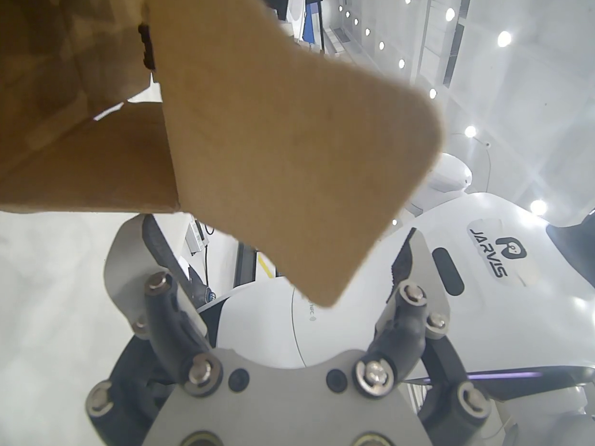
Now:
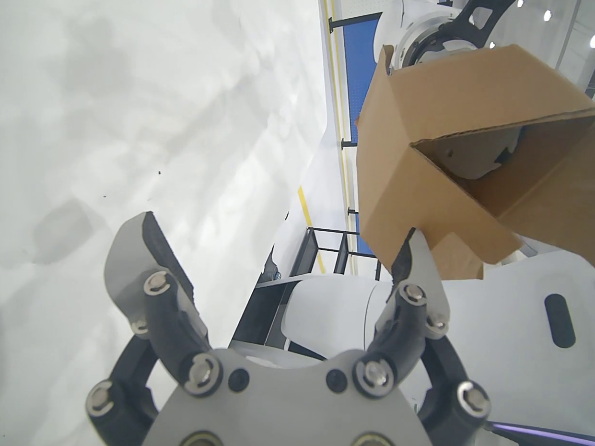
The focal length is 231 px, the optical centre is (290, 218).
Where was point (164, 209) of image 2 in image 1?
out of view
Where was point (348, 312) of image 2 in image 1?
[276, 316]
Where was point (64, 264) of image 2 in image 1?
out of view
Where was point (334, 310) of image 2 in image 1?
[263, 318]
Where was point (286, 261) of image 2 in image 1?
[226, 273]
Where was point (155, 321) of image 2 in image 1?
on the gripper
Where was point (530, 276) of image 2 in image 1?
hidden
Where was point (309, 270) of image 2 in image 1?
[253, 275]
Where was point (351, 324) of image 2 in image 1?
[281, 327]
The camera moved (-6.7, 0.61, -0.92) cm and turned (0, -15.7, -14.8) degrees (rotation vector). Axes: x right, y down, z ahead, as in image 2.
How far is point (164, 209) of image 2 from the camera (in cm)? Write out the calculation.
Match in image 1: out of view, so can't triangulate
Depth by eye ≈ 19.2 cm
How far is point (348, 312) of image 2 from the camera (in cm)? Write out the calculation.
Match in image 1: (276, 316)
Lens distortion: small
With the camera's turn undone = (276, 316) rotated by (0, 15.7, 14.8) degrees = (314, 318)
Parallax in x = 314 - 348 = -34 px
Pixels from centre = 314 - 290 = 24 px
Depth = (focal length · move right - pixels from centre · move ahead) / parallax = (231 · (-6.7) - 24 · (-0.92)) / (-34) = (-1547.7 - (-22.08)) / (-34) = -1525.62 / (-34) = 44.9 cm
